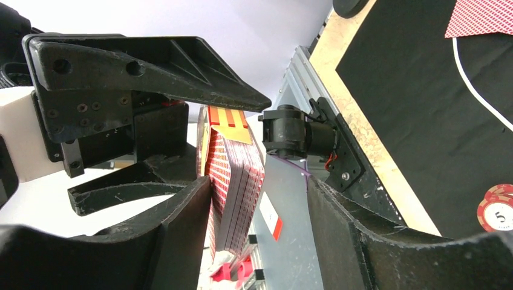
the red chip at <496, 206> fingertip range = 0.249m.
